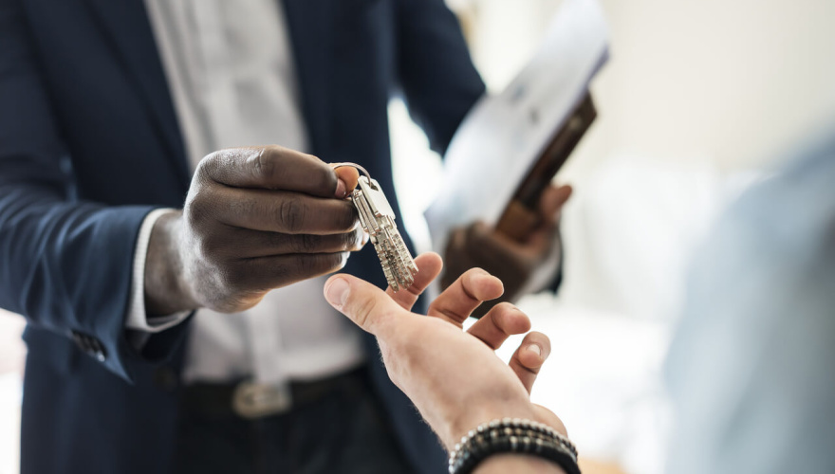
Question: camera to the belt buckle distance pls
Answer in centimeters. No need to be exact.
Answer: 51 centimetres

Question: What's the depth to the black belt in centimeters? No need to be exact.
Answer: 51 centimetres

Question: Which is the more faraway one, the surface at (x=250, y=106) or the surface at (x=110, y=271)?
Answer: the surface at (x=250, y=106)

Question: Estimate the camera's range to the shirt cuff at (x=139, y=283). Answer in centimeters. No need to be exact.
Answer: 38 centimetres

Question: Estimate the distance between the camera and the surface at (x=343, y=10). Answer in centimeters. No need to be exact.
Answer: 50 centimetres

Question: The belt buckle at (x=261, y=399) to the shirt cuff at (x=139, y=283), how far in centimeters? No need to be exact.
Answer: 17 centimetres

